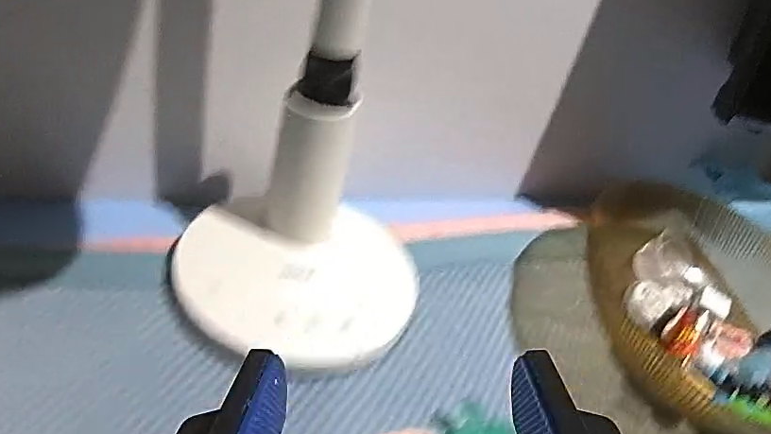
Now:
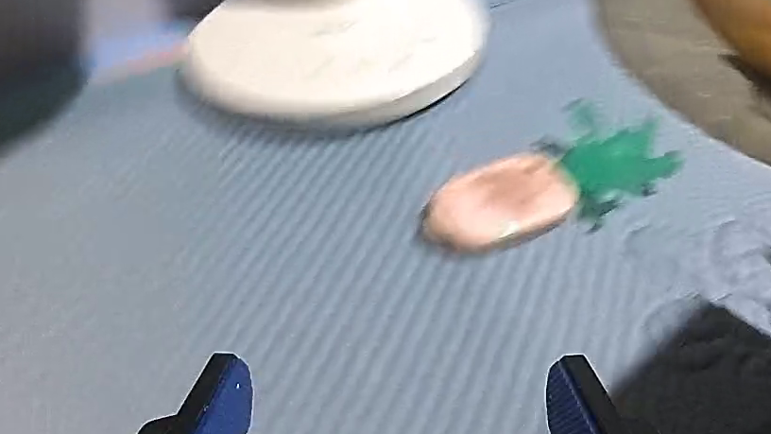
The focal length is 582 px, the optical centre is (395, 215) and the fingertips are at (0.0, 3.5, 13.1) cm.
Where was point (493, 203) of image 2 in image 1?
out of view
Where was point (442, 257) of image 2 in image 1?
out of view
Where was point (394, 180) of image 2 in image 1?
[319, 427]
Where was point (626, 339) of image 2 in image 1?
out of view
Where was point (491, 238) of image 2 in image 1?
out of view
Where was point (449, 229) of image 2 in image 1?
out of view
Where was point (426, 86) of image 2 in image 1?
[360, 355]
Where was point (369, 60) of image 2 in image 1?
[321, 318]
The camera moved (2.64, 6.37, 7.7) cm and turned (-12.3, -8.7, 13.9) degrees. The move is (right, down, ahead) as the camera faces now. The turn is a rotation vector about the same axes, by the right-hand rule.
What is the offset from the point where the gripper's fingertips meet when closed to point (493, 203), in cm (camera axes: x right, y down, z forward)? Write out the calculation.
Same point in image 1: out of view, so can't triangulate
Depth by eye ~ 20.7 cm
Right of the camera = (x - centre x) * depth / focal length = (493 - 395) * 20.7 / 582 = 3.5 cm
Down from the camera = (y - centre y) * depth / focal length = (203 - 215) * 20.7 / 582 = -0.4 cm
Offset = (right, down, depth) - fingertips = (3.5, -0.4, 20.7) - (0.0, 3.5, 13.1) = (3.5, -3.9, 7.6) cm
Between the fingers? no
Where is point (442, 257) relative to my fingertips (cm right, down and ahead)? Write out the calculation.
Same point in image 1: out of view, so can't triangulate
Depth by eye ~ 20.6 cm
Right of the camera = (x - centre x) * depth / focal length = (442 - 395) * 20.6 / 582 = 1.7 cm
Down from the camera = (y - centre y) * depth / focal length = (257 - 215) * 20.6 / 582 = 1.5 cm
Offset = (right, down, depth) - fingertips = (1.7, 1.5, 20.6) - (0.0, 3.5, 13.1) = (1.7, -2.0, 7.5) cm
Between the fingers? no
